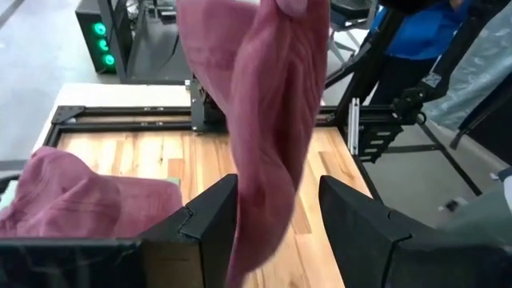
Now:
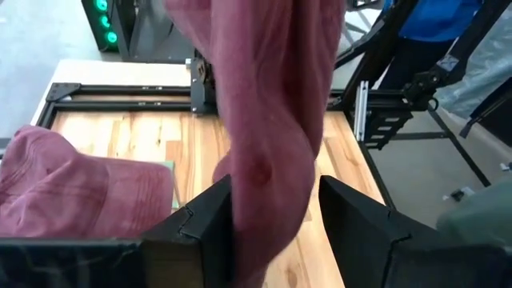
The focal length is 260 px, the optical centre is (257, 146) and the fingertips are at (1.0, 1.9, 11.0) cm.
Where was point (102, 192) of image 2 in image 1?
[115, 208]
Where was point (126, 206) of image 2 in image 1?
[139, 220]
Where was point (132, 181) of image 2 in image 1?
[142, 197]
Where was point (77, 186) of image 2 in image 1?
[92, 202]
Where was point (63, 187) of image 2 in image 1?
[79, 204]
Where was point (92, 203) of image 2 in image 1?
[106, 219]
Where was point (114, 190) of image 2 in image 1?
[126, 206]
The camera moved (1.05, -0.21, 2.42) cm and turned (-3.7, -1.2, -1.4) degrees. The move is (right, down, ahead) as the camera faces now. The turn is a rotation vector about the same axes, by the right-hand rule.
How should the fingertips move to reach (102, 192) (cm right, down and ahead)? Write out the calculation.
Match in image 1: (115, 208)
Lens distortion: small
Corrected for the turn = (115, 208) rotated by (3.7, 1.2, 1.4) degrees = (122, 187)
Shift in x = 122 - 102 = 20 px
Pixels from centre = 122 - 257 = -135 px
Depth = (focal length × move right - pixels from centre × move ahead) / shift = (260 × 1.05 - (-135) × 2.42) / 20 = (273 - (-326.7)) / 20 = 599.7 / 20 = 30.0 cm
Right of the camera ≈ -18.2 cm
Down from the camera ≈ 5.4 cm
Offset = (right, down, depth) - fingertips = (-18.2, 5.4, 30.0) - (1.0, 1.9, 11.0) = (-19.2, 3.5, 19.0) cm
Between the fingers? no
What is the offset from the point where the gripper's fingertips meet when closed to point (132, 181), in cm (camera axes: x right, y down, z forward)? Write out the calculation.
Match in image 1: (142, 197)
Lens distortion: small
Corrected for the turn = (142, 197) rotated by (3.7, 1.2, 1.4) degrees = (149, 177)
Shift in x = 149 - 132 = 17 px
Pixels from centre = 149 - 257 = -108 px
Depth = (focal length × move right - pixels from centre × move ahead) / shift = (260 × 1.05 - (-108) × 2.42) / 17 = (273 - (-261.36)) / 17 = 534.36 / 17 = 31.4 cm
Right of the camera = (x - centre x) × depth / focal length = (132 - 257) × 31.4 / 260 = -15.1 cm
Down from the camera = (y - centre y) × depth / focal length = (181 - 146) × 31.4 / 260 = 4.2 cm
Offset = (right, down, depth) - fingertips = (-15.1, 4.2, 31.4) - (1.0, 1.9, 11.0) = (-16.1, 2.3, 20.4) cm
Between the fingers? no
